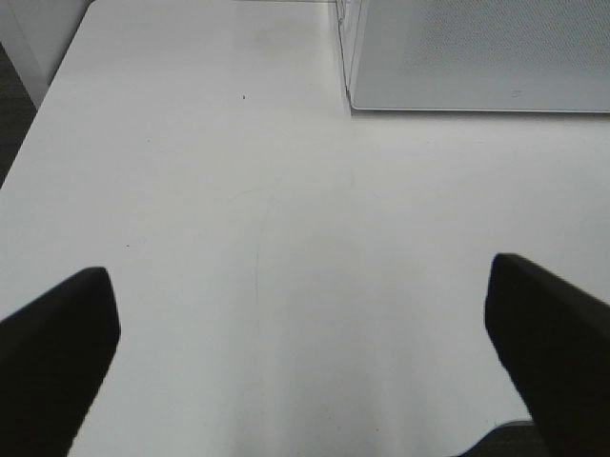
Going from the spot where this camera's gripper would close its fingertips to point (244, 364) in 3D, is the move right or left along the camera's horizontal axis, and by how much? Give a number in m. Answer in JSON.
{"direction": "left", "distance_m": 0.044}

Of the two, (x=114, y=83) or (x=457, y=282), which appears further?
(x=114, y=83)

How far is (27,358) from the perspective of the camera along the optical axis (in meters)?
0.086

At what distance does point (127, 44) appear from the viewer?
1.998 feet

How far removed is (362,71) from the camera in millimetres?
484

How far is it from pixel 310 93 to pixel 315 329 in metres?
0.298

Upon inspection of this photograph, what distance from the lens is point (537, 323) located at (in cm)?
10.1

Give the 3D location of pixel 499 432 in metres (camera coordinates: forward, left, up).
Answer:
(0.337, -0.140, -0.160)

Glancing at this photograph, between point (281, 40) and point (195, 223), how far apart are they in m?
0.313

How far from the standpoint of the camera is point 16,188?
1.502ft

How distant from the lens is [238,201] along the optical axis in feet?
1.498

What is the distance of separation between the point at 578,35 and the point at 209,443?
485 mm

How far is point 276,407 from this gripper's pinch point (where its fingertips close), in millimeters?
248

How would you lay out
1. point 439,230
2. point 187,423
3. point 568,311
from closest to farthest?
point 568,311
point 187,423
point 439,230

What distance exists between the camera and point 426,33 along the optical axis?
45.2cm

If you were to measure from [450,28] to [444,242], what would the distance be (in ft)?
0.662

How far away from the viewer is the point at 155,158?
1.601 feet

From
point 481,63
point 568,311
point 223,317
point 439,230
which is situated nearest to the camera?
point 568,311

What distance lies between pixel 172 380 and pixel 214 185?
191 millimetres

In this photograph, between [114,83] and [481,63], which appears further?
[114,83]

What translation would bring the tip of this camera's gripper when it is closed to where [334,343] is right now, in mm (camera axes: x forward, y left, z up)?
(251, -25, -75)

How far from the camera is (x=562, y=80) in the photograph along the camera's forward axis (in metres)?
0.502

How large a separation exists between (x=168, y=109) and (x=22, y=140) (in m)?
0.168

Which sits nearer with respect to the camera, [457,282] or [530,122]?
[457,282]

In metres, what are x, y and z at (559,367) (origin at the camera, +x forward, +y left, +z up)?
(0.094, -0.051, -0.032)

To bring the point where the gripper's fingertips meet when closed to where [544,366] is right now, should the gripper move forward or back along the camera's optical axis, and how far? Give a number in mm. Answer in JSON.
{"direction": "back", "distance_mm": 21}

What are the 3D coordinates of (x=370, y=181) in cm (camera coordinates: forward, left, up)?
(47.9, -6.9, 2.7)
